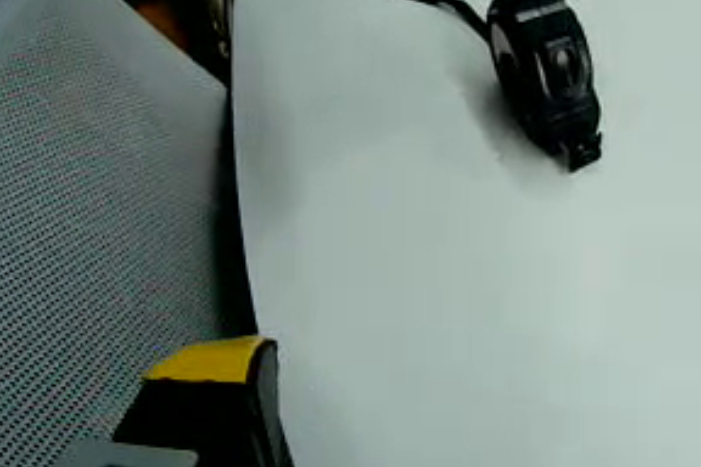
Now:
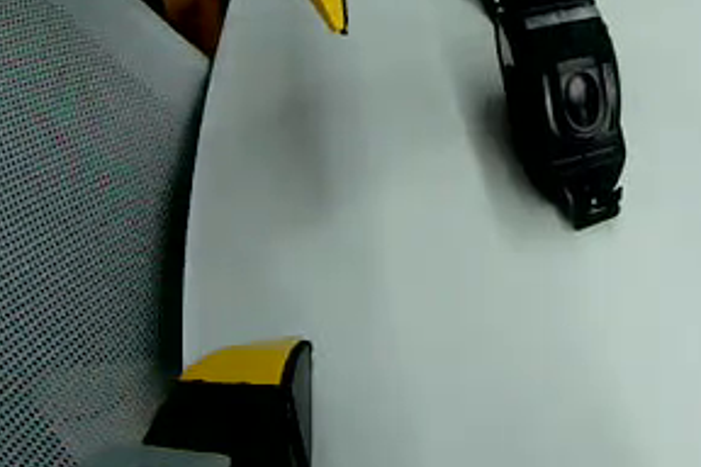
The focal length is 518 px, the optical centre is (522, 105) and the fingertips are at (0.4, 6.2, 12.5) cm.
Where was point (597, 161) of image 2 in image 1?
[580, 116]
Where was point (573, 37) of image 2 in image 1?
[554, 24]
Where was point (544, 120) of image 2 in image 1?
[538, 87]
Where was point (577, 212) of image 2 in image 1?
[570, 158]
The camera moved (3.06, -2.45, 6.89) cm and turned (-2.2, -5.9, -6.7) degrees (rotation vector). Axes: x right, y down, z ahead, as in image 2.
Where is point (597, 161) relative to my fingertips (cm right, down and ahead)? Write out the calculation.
In image 1: (580, 116)
Lens distortion: small
Without the rotation = (580, 116) rotated by (2.2, 5.9, 6.7) degrees = (634, 106)
Shift in y = 106 - 161 = -55 px
Pixels from centre = 106 - 105 = 1 px
Depth = (focal length * move down - pixels from centre * move ahead) / shift = (518 * (-2.45) - 1 * 6.89) / (-55) = (-1269.1 - 6.89) / (-55) = -1275.99 / (-55) = 23.2 cm
Right of the camera = (x - centre x) * depth / focal length = (597 - 522) * 23.2 / 518 = 3.4 cm
Down from the camera = (y - centre y) * depth / focal length = (161 - 105) * 23.2 / 518 = 2.5 cm
Offset = (right, down, depth) - fingertips = (3.4, 2.5, 23.2) - (0.4, 6.2, 12.5) = (3.0, -3.7, 10.7) cm
Between the fingers? no
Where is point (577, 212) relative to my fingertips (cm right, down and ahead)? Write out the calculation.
In image 1: (570, 158)
Lens distortion: small
Without the rotation = (570, 158) rotated by (2.2, 5.9, 6.7) degrees = (619, 147)
Shift in y = 147 - 212 = -65 px
Pixels from centre = 147 - 105 = 42 px
Depth = (focal length * move down - pixels from centre * move ahead) / shift = (518 * (-2.45) - 42 * 6.89) / (-65) = (-1269.1 - 289.38) / (-65) = -1558.48 / (-65) = 24.0 cm
Right of the camera = (x - centre x) * depth / focal length = (577 - 522) * 24.0 / 518 = 2.5 cm
Down from the camera = (y - centre y) * depth / focal length = (212 - 105) * 24.0 / 518 = 5.0 cm
Offset = (right, down, depth) - fingertips = (2.5, 5.0, 24.0) - (0.4, 6.2, 12.5) = (2.1, -1.2, 11.5) cm
Between the fingers? no
